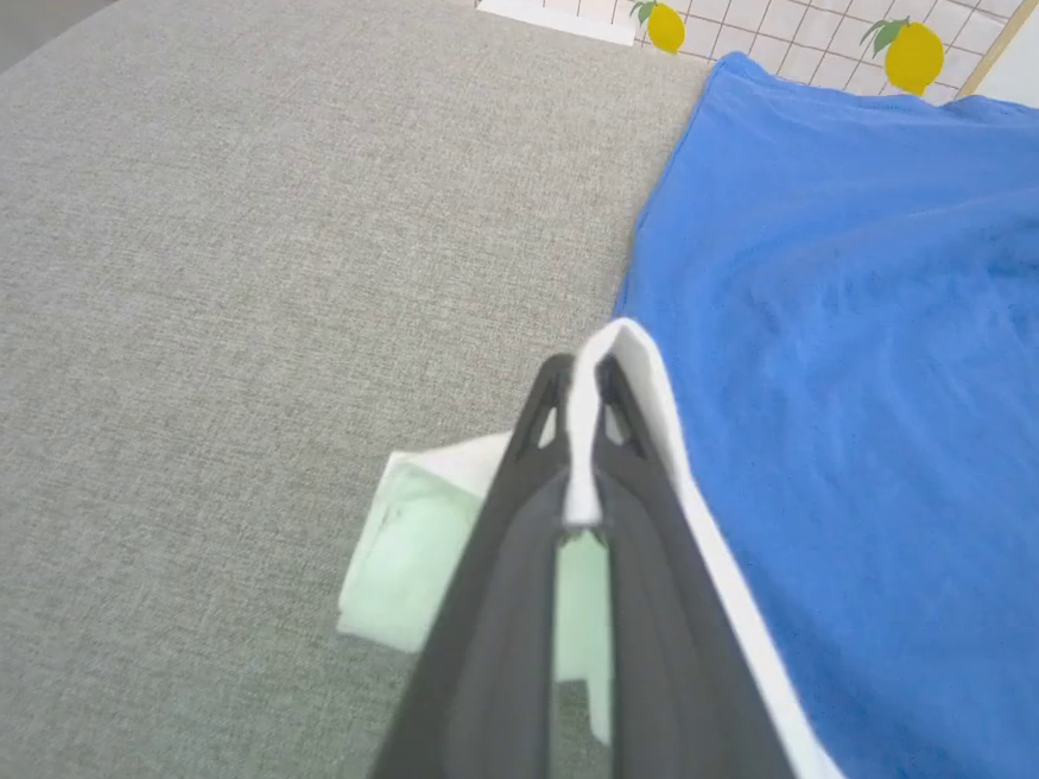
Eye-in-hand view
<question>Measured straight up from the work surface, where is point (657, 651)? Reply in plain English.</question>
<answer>It's 9.7 centimeters up.</answer>
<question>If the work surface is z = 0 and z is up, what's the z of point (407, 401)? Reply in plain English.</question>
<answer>It's 0.0 centimeters up.</answer>
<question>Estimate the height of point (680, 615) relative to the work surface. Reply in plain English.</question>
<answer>It's 9.6 centimeters up.</answer>
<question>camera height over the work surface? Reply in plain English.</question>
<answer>It's 16.1 centimeters up.</answer>
